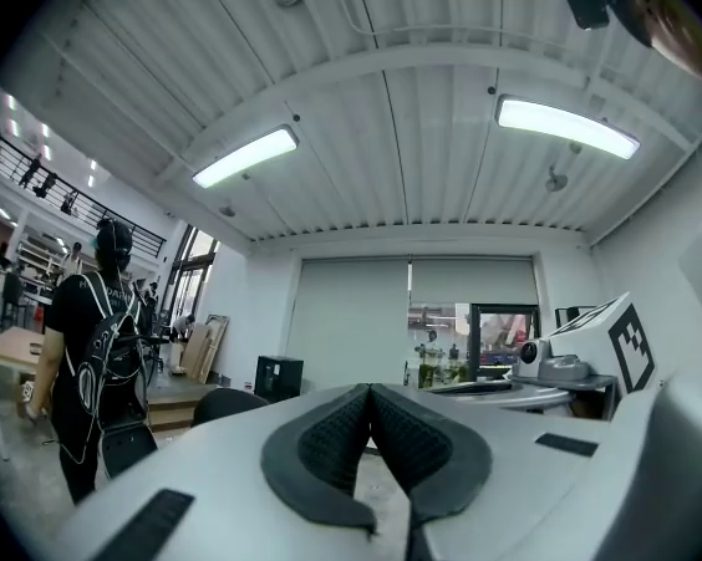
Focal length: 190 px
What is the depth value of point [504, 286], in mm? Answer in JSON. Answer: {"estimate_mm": 2064}
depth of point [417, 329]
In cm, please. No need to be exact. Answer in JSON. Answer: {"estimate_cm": 230}
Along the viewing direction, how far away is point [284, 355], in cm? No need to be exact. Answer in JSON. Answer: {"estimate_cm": 268}
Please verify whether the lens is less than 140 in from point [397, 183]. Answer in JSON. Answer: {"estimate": true}
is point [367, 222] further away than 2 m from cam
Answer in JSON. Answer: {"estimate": true}
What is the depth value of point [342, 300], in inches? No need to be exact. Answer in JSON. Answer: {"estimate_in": 107}
